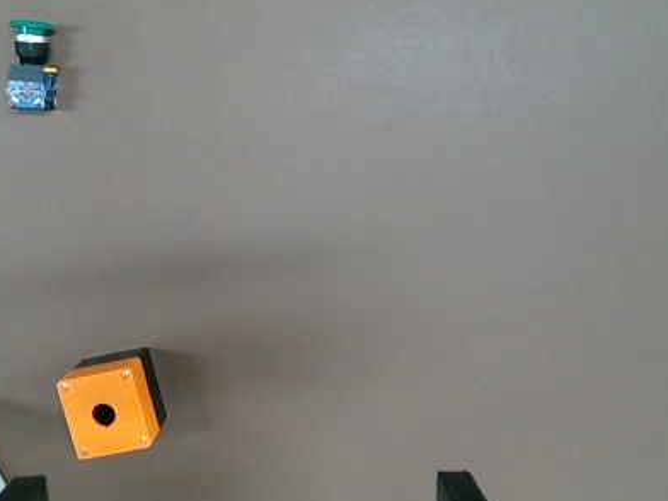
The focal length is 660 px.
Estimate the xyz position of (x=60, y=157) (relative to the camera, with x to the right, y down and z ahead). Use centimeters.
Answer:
(-26.2, -8.9, 61.1)

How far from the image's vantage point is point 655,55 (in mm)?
602

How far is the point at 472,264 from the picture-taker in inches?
24.96

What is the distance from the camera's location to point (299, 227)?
2.053 feet

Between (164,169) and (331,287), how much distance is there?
0.194 metres

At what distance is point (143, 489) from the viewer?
0.672 m

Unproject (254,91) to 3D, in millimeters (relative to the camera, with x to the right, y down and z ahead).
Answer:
(-74, -147, 603)

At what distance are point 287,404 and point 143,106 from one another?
0.321 meters

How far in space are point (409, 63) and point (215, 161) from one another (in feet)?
0.653

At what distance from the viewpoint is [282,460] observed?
0.668 m

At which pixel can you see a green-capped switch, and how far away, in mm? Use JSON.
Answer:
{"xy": [31, 62], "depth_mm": 578}

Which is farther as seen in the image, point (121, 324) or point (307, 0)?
point (121, 324)

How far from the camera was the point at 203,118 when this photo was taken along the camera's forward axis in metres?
0.607

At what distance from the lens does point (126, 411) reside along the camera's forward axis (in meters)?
0.590

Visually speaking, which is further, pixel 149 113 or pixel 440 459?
pixel 440 459

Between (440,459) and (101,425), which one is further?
(440,459)

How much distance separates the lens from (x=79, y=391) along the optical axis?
586mm

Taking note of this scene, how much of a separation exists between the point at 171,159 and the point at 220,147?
49 mm
